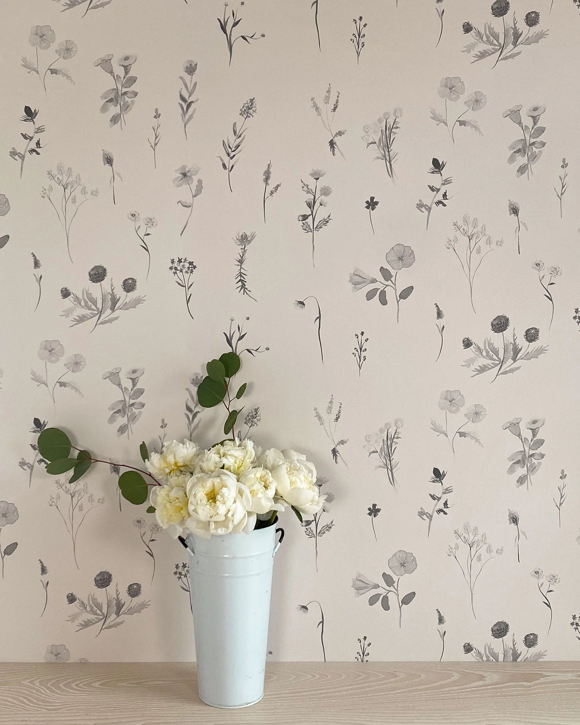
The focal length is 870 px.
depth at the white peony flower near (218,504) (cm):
116
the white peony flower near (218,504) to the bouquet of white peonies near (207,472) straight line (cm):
7
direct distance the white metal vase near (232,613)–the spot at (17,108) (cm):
84
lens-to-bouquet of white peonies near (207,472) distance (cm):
121
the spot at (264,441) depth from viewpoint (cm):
136
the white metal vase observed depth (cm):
123
